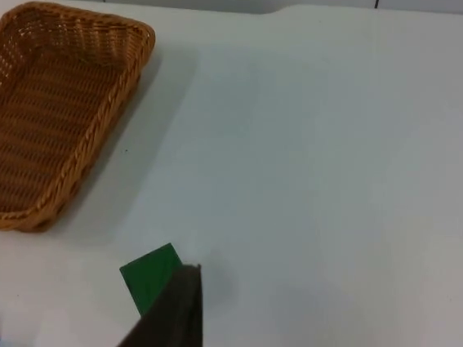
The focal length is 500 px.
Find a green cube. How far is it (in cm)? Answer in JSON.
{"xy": [146, 275], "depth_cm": 41.6}
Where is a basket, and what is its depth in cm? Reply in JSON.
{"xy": [50, 77], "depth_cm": 61.1}
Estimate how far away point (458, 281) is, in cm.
45.3
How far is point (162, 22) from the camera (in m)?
0.683
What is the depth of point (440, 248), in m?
0.472
